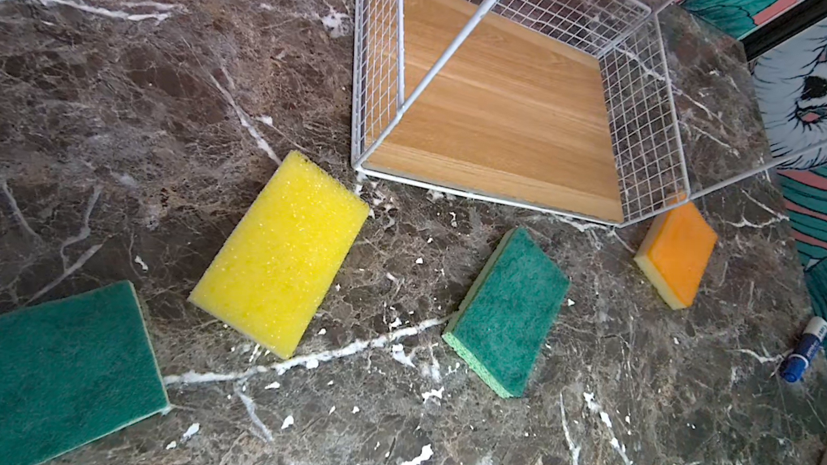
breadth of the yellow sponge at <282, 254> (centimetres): 6.9
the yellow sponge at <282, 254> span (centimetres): 11.5
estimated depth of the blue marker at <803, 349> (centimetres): 55.0
